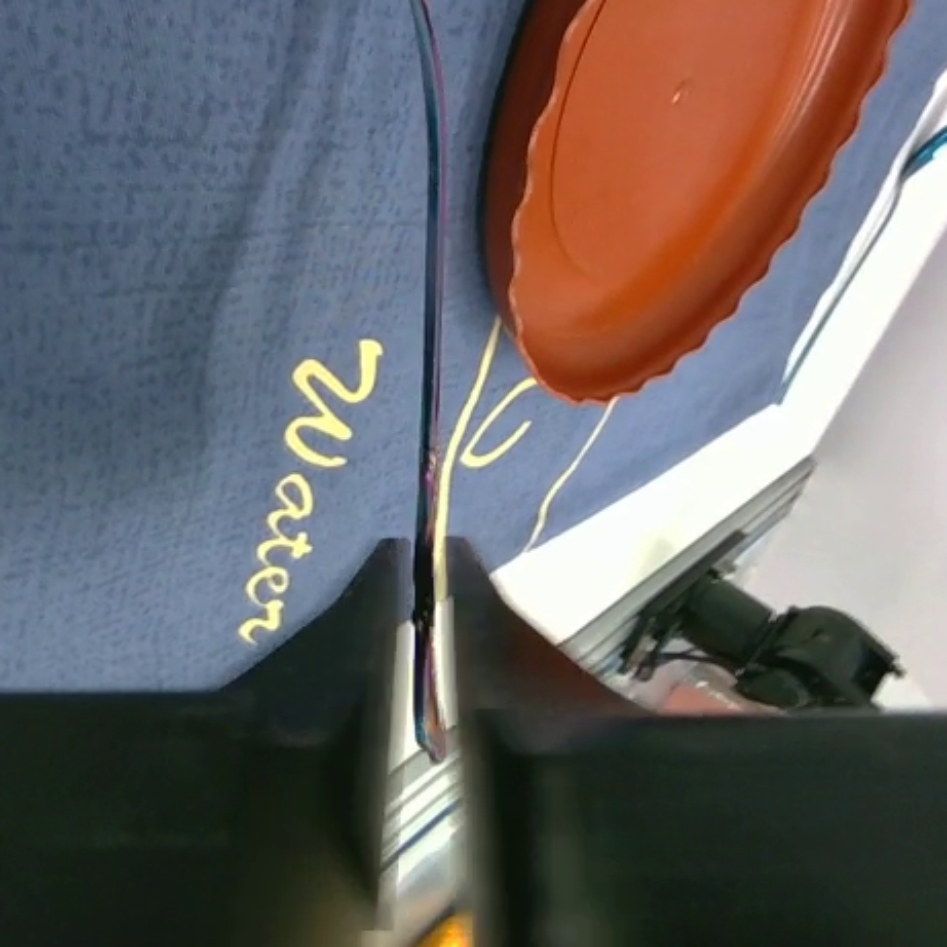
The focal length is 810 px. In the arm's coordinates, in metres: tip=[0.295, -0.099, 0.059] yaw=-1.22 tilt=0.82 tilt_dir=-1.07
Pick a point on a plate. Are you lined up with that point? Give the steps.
Plate: at (678, 105)
Going straight down, the gripper lands at: (269, 446)
Offset right in the picture: about 0.143 m
Offset up in the picture: about 0.035 m
Picture right, in the arm's axes = (cos(yaw), sin(yaw)) = (cos(-1.22), sin(-1.22)) = (0.344, -0.939)
Picture up, in the arm's axes = (-sin(yaw), cos(yaw)) = (0.939, 0.344)
Move = offset right * picture right + offset up * picture up = 0.143 * (0.344, -0.939) + 0.035 * (0.939, 0.344) = (0.082, -0.122) m
Target = tip + move = (0.295, -0.099) + (0.082, -0.122) = (0.377, -0.221) m
Distance to move = sqrt(0.082^2 + (-0.122)^2) = 0.147 m
Lined up (within 0.02 m)? 0.147 >= 0.02, so no
